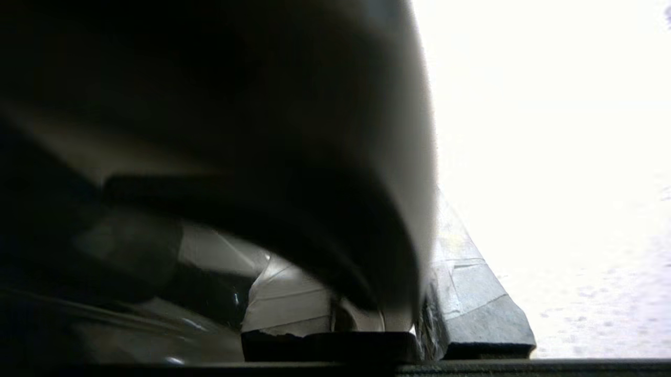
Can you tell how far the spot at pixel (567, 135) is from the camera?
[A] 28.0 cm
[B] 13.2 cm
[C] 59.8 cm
A

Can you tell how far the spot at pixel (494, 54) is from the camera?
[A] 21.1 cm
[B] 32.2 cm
B

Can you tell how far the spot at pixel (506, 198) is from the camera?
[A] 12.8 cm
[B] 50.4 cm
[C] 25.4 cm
C

